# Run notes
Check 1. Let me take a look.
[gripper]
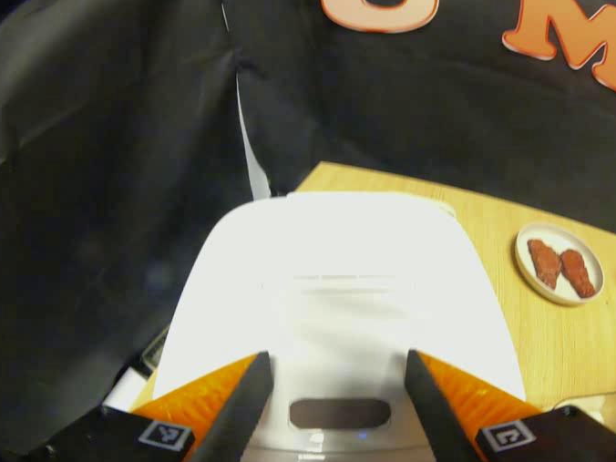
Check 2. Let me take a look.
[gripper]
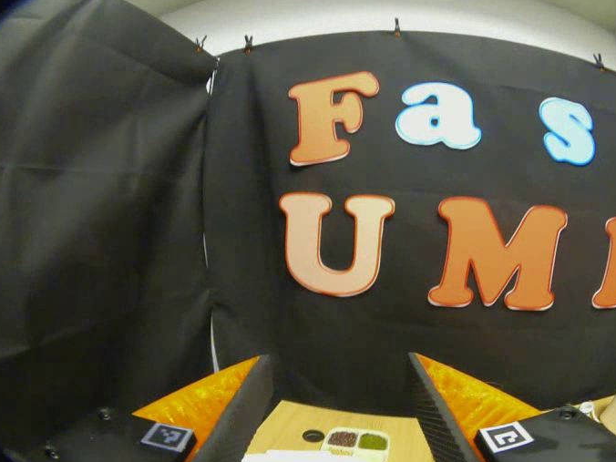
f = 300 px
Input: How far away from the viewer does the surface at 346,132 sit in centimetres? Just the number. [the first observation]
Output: 78.7
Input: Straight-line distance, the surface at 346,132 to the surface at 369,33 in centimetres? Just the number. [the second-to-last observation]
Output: 33.5
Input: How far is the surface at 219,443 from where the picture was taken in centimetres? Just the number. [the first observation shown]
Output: 7.0
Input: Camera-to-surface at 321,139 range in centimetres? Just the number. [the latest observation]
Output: 84.3
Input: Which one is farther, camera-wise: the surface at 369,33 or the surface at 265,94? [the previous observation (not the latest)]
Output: surface at 265,94
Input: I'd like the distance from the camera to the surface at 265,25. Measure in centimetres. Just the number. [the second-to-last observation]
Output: 64.4
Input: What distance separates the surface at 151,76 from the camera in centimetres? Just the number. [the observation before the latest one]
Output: 53.4
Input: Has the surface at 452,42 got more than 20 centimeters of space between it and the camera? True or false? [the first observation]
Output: true
